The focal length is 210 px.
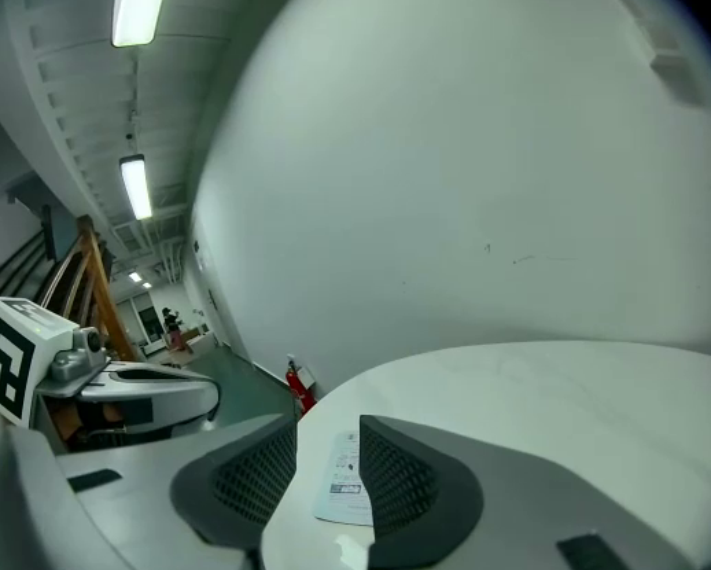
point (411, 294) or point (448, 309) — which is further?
point (411, 294)

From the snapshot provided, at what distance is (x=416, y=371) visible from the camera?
0.43m

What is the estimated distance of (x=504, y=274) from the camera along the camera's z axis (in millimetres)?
447

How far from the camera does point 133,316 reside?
293.3 centimetres

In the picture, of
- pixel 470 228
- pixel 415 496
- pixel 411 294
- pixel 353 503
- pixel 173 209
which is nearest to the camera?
pixel 415 496

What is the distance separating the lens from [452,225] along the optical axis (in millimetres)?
500

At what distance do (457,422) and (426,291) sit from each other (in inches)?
14.77

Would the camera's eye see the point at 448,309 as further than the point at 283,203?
No

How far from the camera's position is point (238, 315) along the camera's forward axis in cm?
199.2

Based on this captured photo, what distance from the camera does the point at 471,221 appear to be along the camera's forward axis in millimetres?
469

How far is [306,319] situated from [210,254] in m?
1.81

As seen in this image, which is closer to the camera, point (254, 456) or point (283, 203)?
point (254, 456)

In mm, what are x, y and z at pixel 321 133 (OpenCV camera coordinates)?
(-101, -531, 653)

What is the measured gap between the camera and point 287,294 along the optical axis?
1125 mm

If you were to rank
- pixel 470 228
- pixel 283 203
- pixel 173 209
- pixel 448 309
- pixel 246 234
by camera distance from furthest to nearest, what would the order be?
pixel 173 209 → pixel 246 234 → pixel 283 203 → pixel 448 309 → pixel 470 228

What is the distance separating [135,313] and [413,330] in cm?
539.8

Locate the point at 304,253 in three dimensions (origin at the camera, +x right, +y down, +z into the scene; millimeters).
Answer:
(-230, -146, 919)

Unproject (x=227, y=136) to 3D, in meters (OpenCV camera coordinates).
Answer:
(-0.790, -1.007, 1.080)

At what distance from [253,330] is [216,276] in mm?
941

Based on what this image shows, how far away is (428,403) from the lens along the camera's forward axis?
1.082ft

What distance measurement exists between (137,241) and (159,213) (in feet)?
3.46

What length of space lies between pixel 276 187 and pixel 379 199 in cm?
56.6

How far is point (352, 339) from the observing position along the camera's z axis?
0.87m
